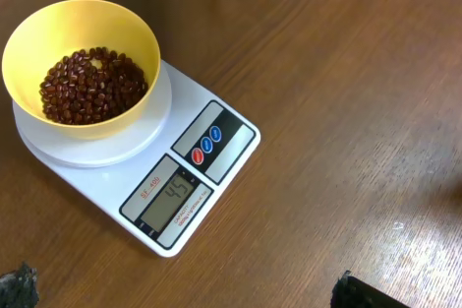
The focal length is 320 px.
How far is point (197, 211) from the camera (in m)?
0.28
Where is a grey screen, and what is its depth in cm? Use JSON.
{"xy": [172, 194], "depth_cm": 28.4}
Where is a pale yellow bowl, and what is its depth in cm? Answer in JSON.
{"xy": [32, 44], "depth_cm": 26.3}
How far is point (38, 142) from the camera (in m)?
0.28
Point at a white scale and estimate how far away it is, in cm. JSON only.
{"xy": [191, 96], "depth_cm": 31.3}
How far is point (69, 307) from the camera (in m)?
0.27
